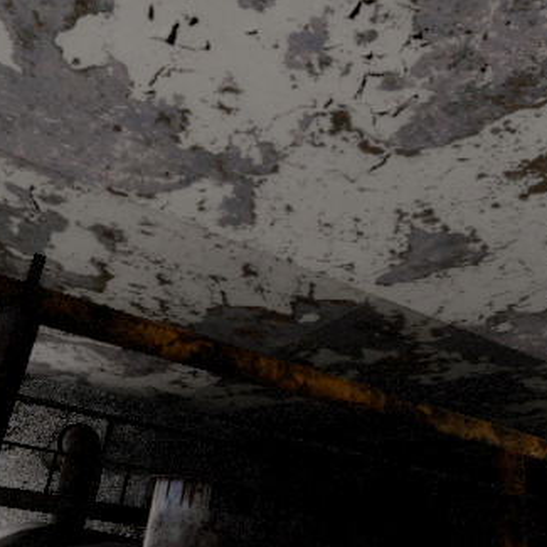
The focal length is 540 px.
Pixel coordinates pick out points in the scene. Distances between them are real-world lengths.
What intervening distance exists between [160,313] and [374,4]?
5.79m

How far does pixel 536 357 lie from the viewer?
780 centimetres

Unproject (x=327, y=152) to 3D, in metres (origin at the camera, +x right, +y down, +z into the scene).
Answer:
(0.45, -0.98, 4.60)

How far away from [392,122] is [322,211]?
131 centimetres

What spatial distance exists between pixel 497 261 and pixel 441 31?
114 inches

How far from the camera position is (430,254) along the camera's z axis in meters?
5.76

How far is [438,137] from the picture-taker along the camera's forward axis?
14.0 feet

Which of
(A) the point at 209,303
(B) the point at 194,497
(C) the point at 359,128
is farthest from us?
(A) the point at 209,303

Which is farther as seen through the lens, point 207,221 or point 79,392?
point 79,392

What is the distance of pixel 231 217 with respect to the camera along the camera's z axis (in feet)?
18.5

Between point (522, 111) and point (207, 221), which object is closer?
point (522, 111)

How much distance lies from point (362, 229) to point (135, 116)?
2.39m

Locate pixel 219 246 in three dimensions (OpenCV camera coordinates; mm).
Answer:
(-612, -275, 6193)

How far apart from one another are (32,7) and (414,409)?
352 cm

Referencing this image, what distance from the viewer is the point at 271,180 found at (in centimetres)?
503

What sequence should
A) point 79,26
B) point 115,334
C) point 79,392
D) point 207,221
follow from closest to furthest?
point 115,334
point 79,26
point 207,221
point 79,392

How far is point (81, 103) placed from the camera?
4.49m

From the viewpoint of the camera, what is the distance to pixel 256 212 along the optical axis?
5.51 meters

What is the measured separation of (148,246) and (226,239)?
3.33 feet

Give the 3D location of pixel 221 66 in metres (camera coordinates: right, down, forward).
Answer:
(-0.37, -1.43, 3.98)

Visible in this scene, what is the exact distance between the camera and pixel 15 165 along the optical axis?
17.6ft

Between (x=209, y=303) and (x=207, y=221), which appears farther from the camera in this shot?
(x=209, y=303)

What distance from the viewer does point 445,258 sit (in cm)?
577
